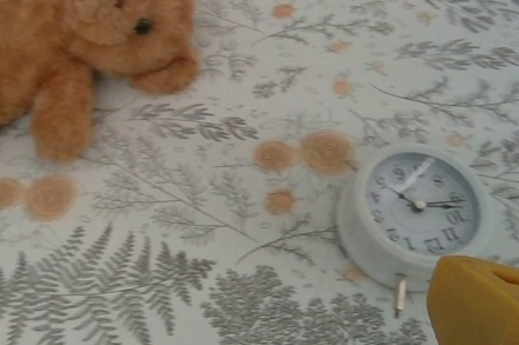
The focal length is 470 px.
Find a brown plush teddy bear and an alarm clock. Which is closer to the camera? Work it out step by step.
Brown plush teddy bear: pixel (7, 53), depth ≈ 36.3 cm
Alarm clock: pixel (414, 207), depth ≈ 28.1 cm
Compare the depths: 28.1 < 36.3
Closer to the camera: alarm clock
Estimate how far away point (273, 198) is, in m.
0.34
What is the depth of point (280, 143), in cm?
36.7
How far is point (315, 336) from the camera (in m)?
0.28
